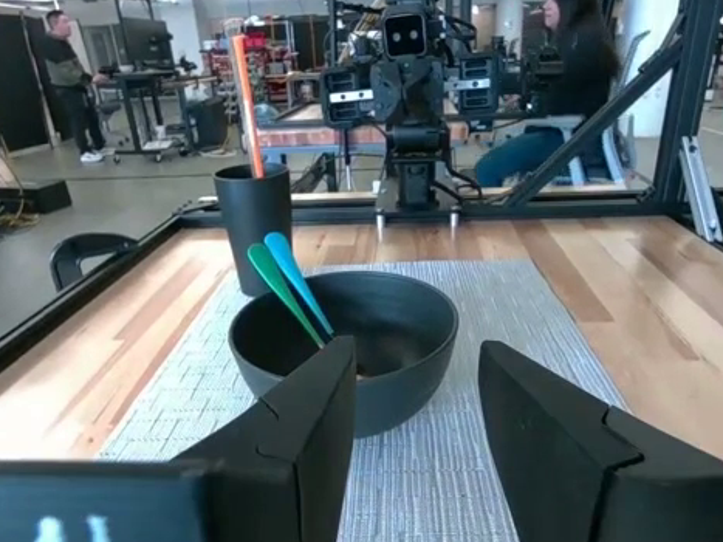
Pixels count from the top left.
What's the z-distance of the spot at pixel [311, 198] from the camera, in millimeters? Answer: 871
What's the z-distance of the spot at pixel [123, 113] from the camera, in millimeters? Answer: 5133
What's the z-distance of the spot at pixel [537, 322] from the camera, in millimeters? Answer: 455
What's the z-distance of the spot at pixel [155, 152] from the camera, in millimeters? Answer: 5247
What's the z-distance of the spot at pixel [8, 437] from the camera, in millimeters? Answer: 360
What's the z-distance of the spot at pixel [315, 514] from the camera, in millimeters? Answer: 66
